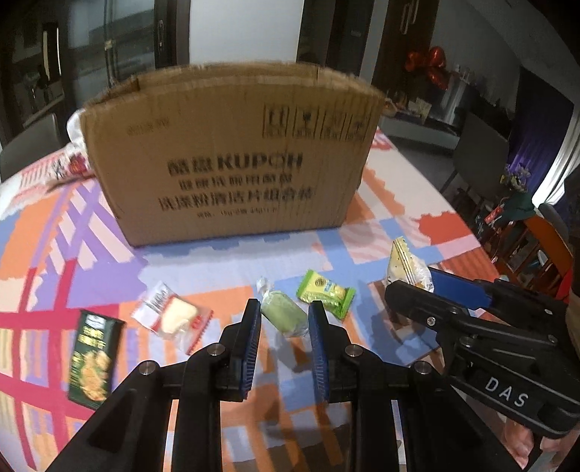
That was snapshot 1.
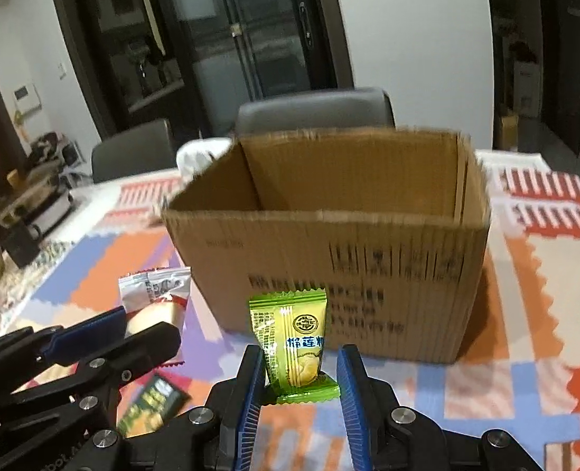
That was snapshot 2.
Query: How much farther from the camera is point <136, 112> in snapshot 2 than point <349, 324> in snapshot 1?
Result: 1823 millimeters
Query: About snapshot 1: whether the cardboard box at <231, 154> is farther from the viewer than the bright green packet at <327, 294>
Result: no
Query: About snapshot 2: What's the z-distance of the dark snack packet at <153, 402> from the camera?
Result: 258 millimeters
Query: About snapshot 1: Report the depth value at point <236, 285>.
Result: 195 millimeters
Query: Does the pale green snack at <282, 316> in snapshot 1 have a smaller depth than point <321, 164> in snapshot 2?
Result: yes
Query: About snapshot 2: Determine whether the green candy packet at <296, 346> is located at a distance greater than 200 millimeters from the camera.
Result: no
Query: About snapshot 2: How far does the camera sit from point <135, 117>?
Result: 2002 millimeters
